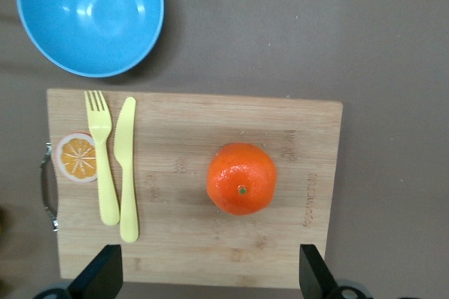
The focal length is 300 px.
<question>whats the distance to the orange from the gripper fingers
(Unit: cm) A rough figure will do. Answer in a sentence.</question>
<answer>Distance is 13 cm.</answer>
